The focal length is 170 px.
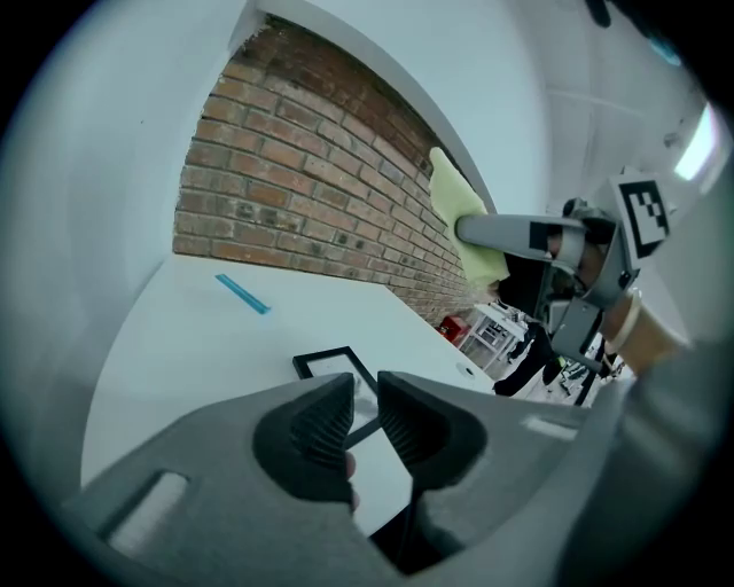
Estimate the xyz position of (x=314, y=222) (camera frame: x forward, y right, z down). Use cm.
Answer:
(51.1, -16.1, -21.2)

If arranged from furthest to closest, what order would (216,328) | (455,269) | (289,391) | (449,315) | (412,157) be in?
(449,315) > (455,269) > (412,157) > (216,328) > (289,391)

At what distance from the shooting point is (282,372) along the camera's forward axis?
0.742 feet

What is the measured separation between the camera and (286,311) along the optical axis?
35.3 cm

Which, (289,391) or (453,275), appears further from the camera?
(453,275)

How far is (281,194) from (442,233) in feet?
2.73

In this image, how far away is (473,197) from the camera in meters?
0.14

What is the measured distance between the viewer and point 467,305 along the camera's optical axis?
1944 millimetres

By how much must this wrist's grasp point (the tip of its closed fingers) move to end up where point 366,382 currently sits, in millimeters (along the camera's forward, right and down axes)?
(158, -8, 100)

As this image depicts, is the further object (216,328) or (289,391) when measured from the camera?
(216,328)

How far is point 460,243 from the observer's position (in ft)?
0.48

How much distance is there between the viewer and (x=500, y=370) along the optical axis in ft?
7.93

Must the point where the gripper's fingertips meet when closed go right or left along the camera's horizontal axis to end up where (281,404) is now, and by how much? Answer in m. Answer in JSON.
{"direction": "left", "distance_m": 0.041}

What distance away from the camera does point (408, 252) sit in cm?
83.1

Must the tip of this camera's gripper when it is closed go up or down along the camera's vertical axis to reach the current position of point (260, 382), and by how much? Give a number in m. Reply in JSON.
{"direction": "down", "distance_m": 0.071}

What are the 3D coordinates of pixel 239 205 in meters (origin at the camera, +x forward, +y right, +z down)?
(0.367, -0.332, -0.222)

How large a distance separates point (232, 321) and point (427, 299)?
1163mm

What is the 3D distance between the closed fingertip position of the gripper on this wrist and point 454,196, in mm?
166

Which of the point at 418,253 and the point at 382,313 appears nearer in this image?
the point at 382,313

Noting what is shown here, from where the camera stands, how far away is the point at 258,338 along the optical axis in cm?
25.7

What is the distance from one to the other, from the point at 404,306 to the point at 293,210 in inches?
20.95

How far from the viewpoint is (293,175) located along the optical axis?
0.40 meters

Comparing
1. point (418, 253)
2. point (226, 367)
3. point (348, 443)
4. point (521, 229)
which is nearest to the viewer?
point (521, 229)

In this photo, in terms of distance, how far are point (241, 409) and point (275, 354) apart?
0.23 meters

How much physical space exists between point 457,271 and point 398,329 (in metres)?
1.01

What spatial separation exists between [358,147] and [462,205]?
495 millimetres

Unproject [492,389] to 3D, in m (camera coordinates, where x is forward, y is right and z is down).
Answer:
(0.404, 0.374, 0.293)
